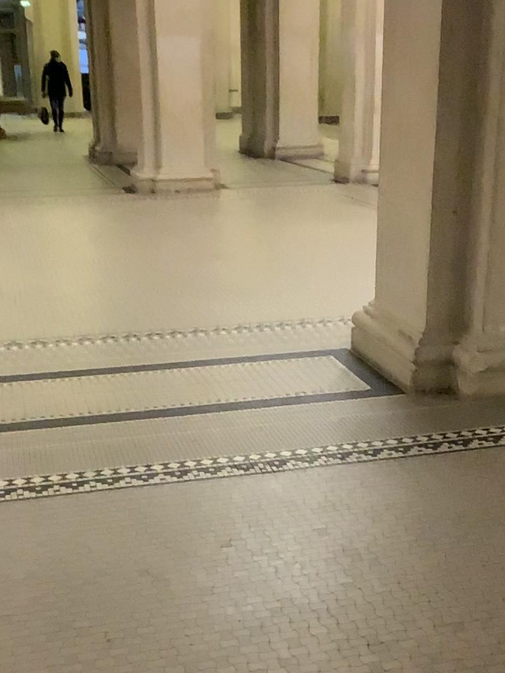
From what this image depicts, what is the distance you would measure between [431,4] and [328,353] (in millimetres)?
1647

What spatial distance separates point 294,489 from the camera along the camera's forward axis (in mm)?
3385

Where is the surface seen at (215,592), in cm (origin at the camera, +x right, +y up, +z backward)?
(-10, -70, -269)

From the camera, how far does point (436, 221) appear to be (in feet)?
14.4

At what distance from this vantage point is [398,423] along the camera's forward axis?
4016 millimetres

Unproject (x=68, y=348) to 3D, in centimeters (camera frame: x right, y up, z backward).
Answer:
(-91, -6, -495)

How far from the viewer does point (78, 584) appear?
108 inches

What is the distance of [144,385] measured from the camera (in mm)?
4509

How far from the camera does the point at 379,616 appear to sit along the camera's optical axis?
8.41 feet

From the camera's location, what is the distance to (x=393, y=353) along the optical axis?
4547mm

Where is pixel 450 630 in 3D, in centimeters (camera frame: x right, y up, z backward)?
(50, -74, -249)

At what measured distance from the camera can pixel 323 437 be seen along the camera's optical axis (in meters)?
3.86

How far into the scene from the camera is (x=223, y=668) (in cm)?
234
